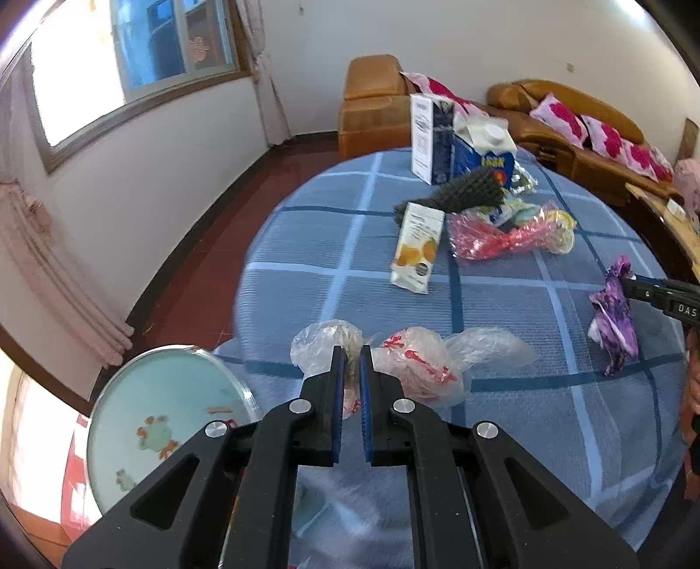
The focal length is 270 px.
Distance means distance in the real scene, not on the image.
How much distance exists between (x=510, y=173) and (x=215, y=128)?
185.6cm

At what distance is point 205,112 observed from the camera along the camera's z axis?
1.295 metres

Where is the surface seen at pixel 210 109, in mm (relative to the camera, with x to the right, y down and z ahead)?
(-936, -1190, 1331)

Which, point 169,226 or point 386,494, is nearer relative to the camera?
point 386,494

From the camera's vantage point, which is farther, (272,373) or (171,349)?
(171,349)

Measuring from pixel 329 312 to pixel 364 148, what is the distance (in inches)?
40.09

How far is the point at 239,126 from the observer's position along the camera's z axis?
5.638ft

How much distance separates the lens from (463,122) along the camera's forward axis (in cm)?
30.3

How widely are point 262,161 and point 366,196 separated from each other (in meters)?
2.192

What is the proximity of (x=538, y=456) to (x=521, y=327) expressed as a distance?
0.112 metres

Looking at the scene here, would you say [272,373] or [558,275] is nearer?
[272,373]

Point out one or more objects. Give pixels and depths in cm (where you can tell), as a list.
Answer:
- red bag (486, 241): 23.1 cm
- round glass stool (153, 420)
- purple wrapper (613, 319)
- juice box (416, 249): 22.7 cm
- dark carton (431, 135): 31.5 cm
- blue checked tablecloth (546, 437): 12.6 cm

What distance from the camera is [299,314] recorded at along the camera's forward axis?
21.9cm

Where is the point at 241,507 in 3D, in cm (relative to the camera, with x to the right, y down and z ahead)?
(-2.3, 4.6, 3.9)

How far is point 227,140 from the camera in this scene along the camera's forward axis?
1600mm

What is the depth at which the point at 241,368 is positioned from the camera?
201 mm

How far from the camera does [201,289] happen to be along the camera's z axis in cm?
119.8

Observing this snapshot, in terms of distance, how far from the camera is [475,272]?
0.802 feet
